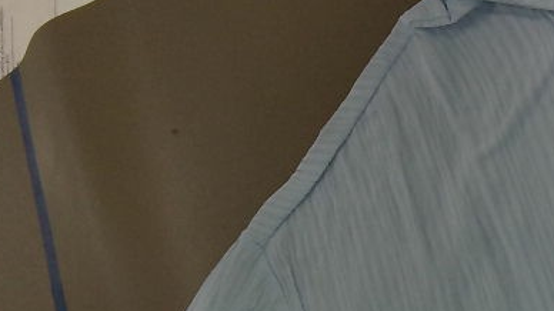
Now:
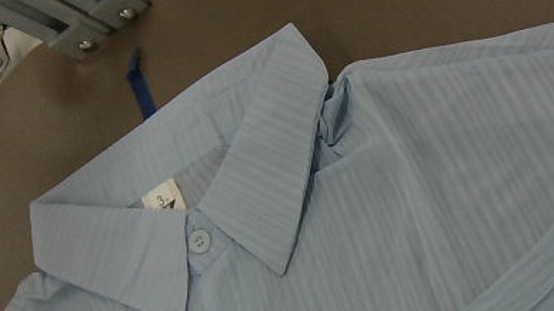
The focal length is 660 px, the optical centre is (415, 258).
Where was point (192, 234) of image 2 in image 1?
out of view
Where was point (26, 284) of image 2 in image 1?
[415, 13]
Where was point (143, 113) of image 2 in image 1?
out of view
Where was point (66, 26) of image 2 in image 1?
out of view
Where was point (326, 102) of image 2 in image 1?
out of view
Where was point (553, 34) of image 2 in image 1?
out of view
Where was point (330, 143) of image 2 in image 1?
out of view
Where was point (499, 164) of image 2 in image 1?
out of view
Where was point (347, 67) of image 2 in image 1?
out of view
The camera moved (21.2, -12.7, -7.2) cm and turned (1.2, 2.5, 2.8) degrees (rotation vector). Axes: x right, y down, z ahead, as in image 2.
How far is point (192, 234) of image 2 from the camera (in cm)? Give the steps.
Same point in image 1: out of view, so can't triangulate
Estimated depth ≈ 35.0 cm
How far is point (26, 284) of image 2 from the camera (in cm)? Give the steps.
Same point in image 1: (415, 13)
Lens distortion: small
With the camera's turn undone = (415, 13) rotated by (-1.2, -2.5, -2.8) degrees = (375, 29)
Disparity in x = 375 - 26 = 349 px
Pixels from centre = 375 - 415 = -40 px
Depth = (focal length * move right - pixels from centre * move ahead) / disparity = (660 * 21.2 - (-40) * (-7.2)) / 349 = (13992 - 288) / 349 = 13704 / 349 = 39.3 cm
